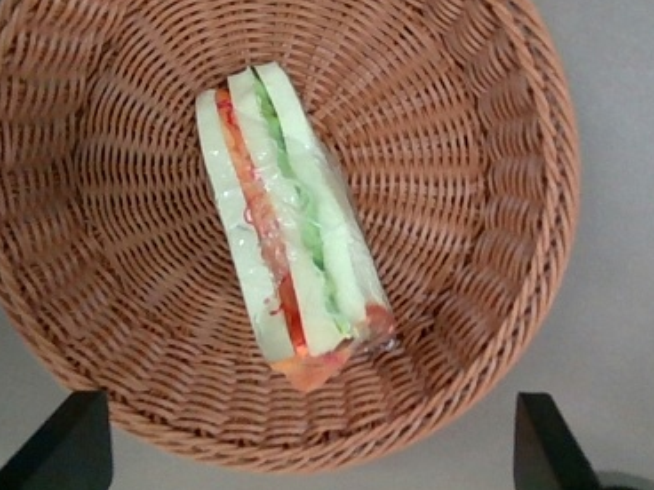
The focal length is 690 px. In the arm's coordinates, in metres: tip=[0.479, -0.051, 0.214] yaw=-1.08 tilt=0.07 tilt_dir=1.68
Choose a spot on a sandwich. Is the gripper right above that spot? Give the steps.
Sandwich: pixel (292, 237)
Going straight down, the gripper lands at: (354, 281)
Error right in the picture ~ -0.025 m
Error up in the picture ~ 0.015 m
Picture right, in the arm's axes = (cos(yaw), sin(yaw)) = (cos(-1.08), sin(-1.08)) = (0.471, -0.882)
Picture up, in the arm's axes = (-sin(yaw), cos(yaw)) = (0.882, 0.471)
Move = error right * picture right + error up * picture up = -0.025 * (0.471, -0.882) + 0.015 * (0.882, 0.471) = (0.001, 0.029) m
Target = tip + move = (0.479, -0.051) + (0.001, 0.029) = (0.480, -0.022) m
Distance to move = sqrt(0.001**2 + 0.029**2) = 0.029 m
Lined up (within 0.02 m)? 0.029 >= 0.02, so no
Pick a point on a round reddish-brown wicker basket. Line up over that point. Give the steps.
Round reddish-brown wicker basket: pixel (509, 48)
Going straight down, the gripper lands at: (354, 281)
Error right in the picture ~ 0.066 m
Error up in the picture ~ 0.091 m
Picture right, in the arm's axes = (cos(yaw), sin(yaw)) = (cos(-1.08), sin(-1.08)) = (0.471, -0.882)
Picture up, in the arm's axes = (-sin(yaw), cos(yaw)) = (0.882, 0.471)
Move = error right * picture right + error up * picture up = 0.066 * (0.471, -0.882) + 0.091 * (0.882, 0.471) = (0.111, -0.015) m
Target = tip + move = (0.479, -0.051) + (0.111, -0.015) = (0.590, -0.066) m
Distance to move = sqrt(0.111**2 + (-0.015)**2) = 0.112 m
Lined up already (within 0.02 m)? 0.112 >= 0.02, so no
